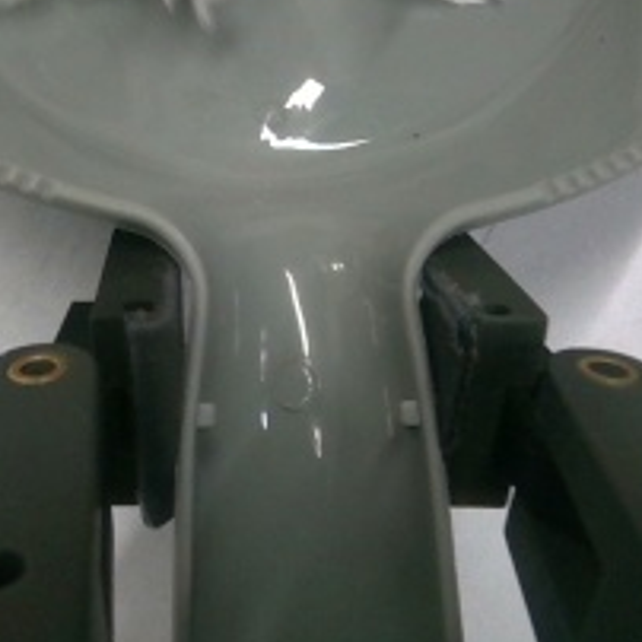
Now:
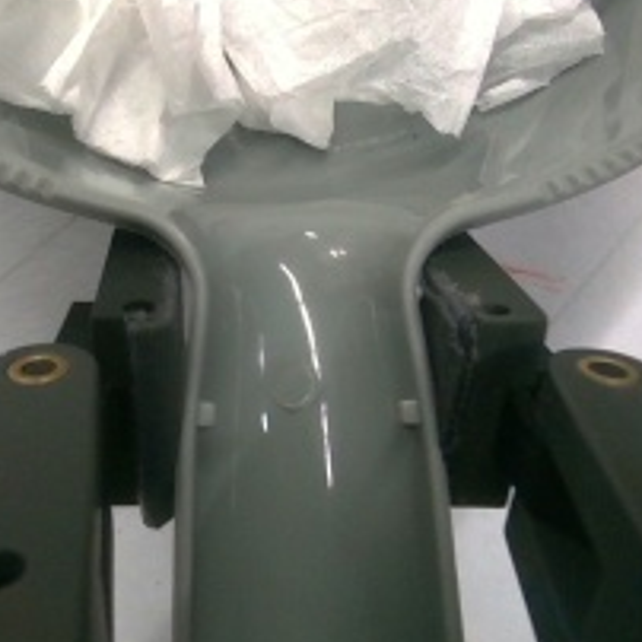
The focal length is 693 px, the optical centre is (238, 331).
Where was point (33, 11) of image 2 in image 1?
out of view
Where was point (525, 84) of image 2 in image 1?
out of view
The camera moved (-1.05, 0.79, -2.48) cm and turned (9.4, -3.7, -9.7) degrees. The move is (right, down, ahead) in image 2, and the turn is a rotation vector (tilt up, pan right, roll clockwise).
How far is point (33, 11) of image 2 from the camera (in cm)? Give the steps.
Match in image 1: out of view, so can't triangulate
Depth ≈ 9.3 cm
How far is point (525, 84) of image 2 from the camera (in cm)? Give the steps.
Match in image 1: out of view, so can't triangulate
Depth ≈ 11.2 cm
